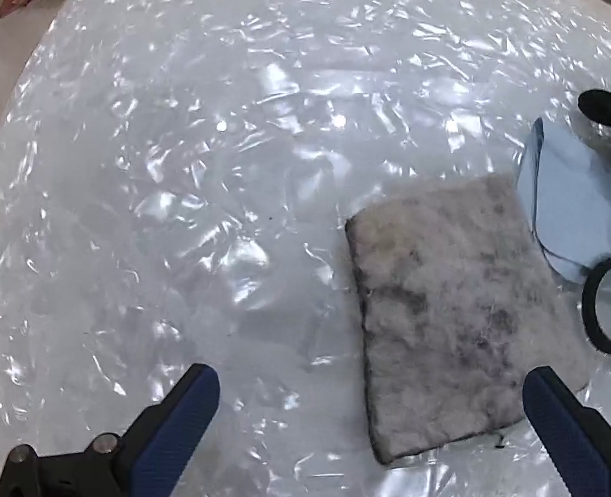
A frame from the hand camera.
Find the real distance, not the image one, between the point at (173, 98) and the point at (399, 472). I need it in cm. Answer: 18.6cm
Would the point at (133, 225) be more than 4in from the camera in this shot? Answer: yep
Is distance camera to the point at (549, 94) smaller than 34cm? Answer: yep
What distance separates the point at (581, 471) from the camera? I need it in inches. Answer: 2.1in
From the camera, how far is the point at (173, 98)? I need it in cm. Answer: 15.4cm
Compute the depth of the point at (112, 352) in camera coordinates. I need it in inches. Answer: 4.8in
